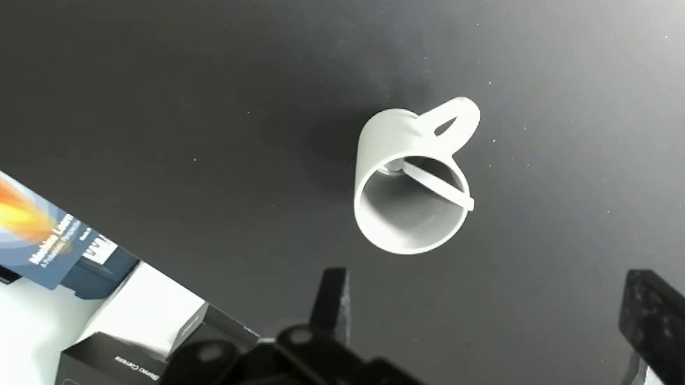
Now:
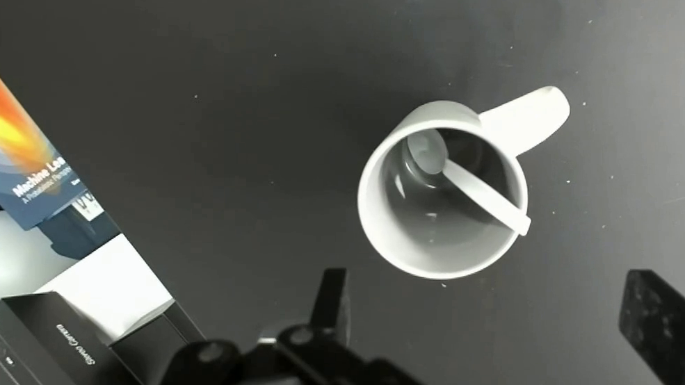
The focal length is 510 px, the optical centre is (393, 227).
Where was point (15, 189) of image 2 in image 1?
[31, 258]
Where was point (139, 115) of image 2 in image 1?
[153, 186]
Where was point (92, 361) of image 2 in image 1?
[156, 377]
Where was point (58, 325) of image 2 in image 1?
[116, 357]
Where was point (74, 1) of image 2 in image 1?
[74, 115]
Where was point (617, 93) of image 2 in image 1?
[512, 69]
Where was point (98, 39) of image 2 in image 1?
[103, 139]
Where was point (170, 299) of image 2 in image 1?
[199, 307]
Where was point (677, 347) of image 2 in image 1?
on the gripper
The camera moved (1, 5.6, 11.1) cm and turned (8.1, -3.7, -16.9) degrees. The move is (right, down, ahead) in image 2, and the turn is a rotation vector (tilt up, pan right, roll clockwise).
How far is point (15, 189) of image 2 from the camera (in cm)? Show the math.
Match in image 1: (31, 258)
Lens distortion: small
Without the rotation = (31, 258) rotated by (-8.1, 3.7, 16.9) degrees = (73, 229)
Shift in x = 73 - 15 = 58 px
Pixels from centre = 73 - 393 = -320 px
Depth = (focal length * move right - pixels from centre * move ahead) / shift = (510 * 1 - (-320) * 11.1) / 58 = (510 - (-3552)) / 58 = 4062 / 58 = 70.0 cm
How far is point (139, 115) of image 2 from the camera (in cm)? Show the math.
Match in image 1: (153, 186)
Lens distortion: small
Without the rotation = (153, 186) rotated by (-8.1, 3.7, 16.9) degrees = (205, 197)
Shift in y = 197 - 115 = 82 px
Pixels from centre = 197 - 227 = -30 px
Depth = (focal length * move down - pixels from centre * move ahead) / shift = (510 * 5.6 - (-30) * 11.1) / 82 = (2856 - (-333)) / 82 = 3189 / 82 = 38.9 cm
